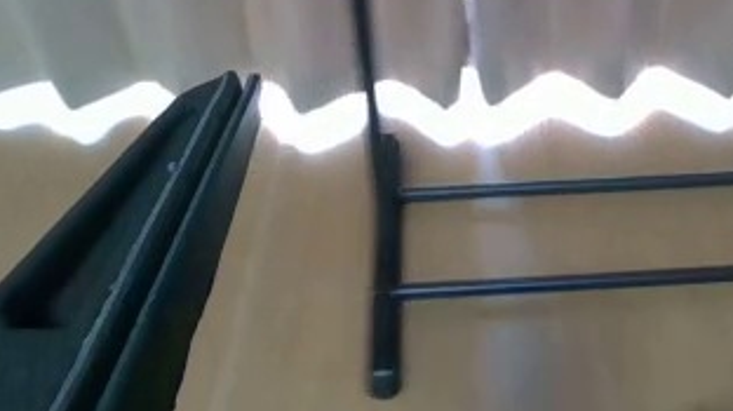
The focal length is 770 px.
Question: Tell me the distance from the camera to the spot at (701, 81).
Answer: 1090 mm

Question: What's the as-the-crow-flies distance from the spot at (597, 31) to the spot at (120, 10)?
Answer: 690 mm

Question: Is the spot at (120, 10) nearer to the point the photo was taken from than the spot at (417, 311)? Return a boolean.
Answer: False

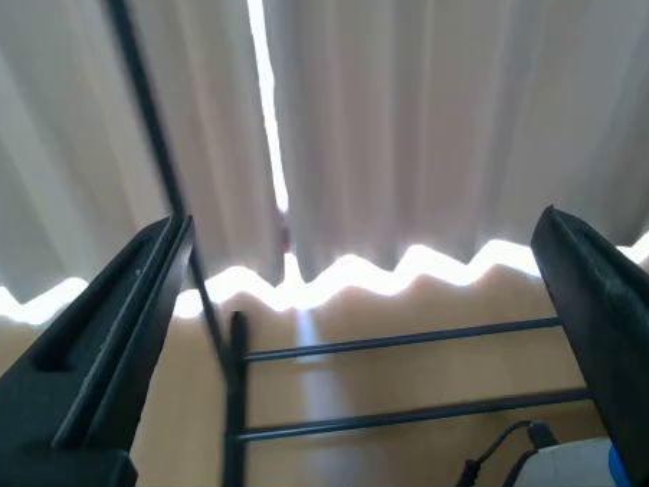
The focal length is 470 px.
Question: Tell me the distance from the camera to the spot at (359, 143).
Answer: 861 mm

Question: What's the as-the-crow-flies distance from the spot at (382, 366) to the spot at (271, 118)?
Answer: 497 mm

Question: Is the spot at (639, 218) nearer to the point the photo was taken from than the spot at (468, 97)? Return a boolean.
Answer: False

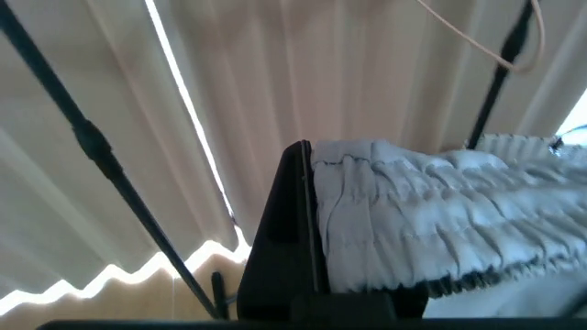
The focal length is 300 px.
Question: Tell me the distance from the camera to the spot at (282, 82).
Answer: 748 mm

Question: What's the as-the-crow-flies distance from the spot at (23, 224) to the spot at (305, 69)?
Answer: 921 mm

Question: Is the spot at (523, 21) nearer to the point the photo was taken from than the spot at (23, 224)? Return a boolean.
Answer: True

